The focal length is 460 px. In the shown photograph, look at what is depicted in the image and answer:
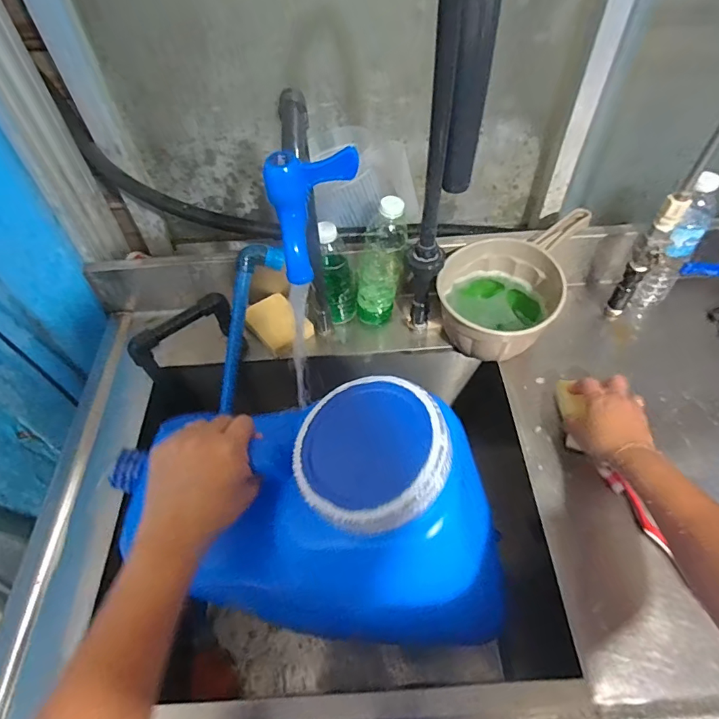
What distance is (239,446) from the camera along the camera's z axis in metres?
0.365

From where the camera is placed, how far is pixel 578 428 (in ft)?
1.872

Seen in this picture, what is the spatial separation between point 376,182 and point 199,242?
0.386 meters

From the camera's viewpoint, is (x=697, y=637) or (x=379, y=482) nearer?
(x=379, y=482)

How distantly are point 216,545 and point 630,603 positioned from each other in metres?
0.445

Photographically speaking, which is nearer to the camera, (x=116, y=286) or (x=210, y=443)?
(x=210, y=443)

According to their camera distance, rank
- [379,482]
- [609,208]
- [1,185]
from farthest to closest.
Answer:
[609,208] > [1,185] > [379,482]

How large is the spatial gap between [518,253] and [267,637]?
75.1cm

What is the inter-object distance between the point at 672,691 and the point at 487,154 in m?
0.709

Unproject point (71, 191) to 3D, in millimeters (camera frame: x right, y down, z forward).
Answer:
(-447, -260, 718)

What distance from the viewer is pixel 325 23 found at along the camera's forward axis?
60.1 centimetres

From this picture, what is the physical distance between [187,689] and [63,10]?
968 mm

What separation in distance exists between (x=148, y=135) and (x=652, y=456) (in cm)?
79.6

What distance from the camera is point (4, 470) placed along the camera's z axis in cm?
75.0

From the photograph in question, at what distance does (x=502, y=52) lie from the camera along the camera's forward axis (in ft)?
2.011

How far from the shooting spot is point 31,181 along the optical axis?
25.76 inches

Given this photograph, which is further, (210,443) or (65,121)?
(65,121)

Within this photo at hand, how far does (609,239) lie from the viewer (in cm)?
72.1

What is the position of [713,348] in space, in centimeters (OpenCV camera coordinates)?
(52.4, -1.7, 68.5)

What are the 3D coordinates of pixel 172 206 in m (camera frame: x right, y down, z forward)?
(-0.277, -0.227, 0.687)

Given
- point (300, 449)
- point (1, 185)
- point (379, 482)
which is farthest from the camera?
point (1, 185)

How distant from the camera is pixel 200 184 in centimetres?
77.4

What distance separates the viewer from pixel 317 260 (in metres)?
0.618
